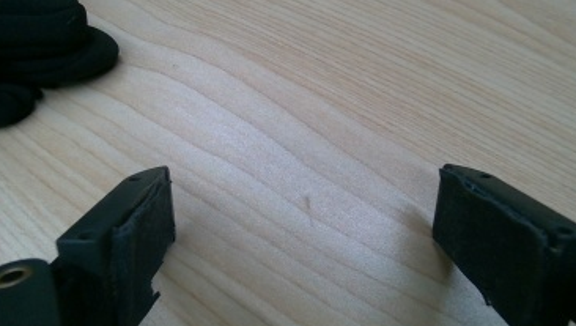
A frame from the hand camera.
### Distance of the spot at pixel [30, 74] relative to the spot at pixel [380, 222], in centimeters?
13.0 centimeters or so.

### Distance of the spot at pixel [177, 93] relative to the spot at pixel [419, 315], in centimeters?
10.8 centimeters or so.

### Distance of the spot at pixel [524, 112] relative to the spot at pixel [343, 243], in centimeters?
8.6 centimeters or so.

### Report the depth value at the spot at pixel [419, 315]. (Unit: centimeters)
9.4 centimeters, roughly.

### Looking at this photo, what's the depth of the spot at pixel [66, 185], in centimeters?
Close to 10.7 centimeters.

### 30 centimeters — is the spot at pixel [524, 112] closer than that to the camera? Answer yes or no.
Yes.

